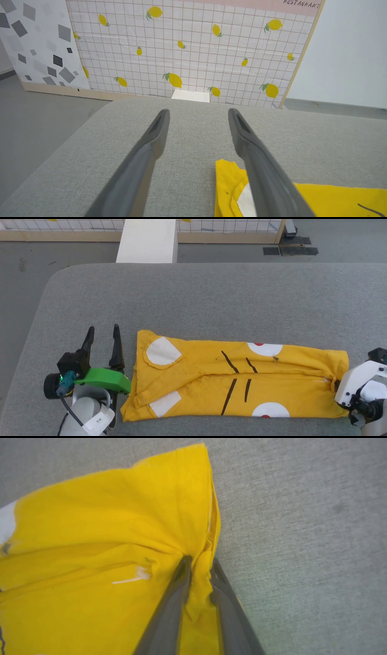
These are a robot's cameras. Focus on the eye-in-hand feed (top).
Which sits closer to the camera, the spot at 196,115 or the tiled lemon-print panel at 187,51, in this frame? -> the spot at 196,115
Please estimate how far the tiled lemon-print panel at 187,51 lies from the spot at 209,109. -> 21.1 inches
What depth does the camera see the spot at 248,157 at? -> 3.3 inches
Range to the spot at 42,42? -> 33.3 inches
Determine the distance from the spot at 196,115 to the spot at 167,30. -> 23.6 inches
